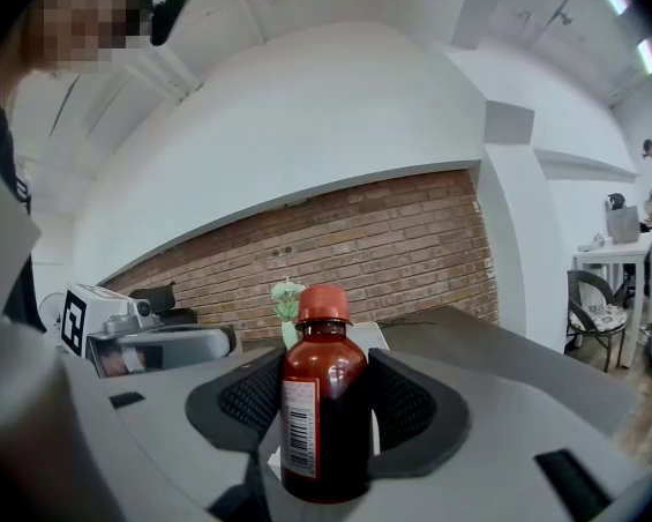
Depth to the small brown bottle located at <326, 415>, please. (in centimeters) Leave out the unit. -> 7.9
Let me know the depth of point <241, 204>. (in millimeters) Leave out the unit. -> 800
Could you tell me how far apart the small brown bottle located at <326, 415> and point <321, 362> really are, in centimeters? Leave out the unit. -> 3.3
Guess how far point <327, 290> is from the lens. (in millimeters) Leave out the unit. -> 104
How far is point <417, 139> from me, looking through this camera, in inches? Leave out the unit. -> 26.6
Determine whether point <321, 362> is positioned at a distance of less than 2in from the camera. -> no
